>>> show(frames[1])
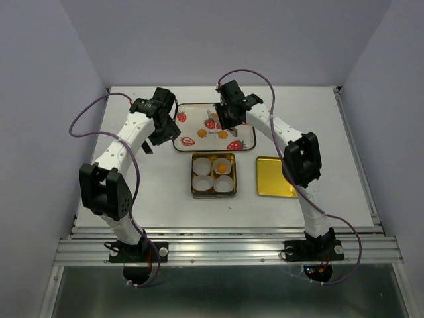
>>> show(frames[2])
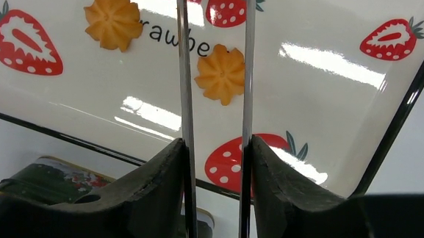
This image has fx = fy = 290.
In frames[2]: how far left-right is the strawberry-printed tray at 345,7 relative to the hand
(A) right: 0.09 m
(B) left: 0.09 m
A

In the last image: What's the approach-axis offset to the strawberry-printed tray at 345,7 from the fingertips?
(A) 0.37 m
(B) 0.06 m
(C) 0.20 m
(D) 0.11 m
D

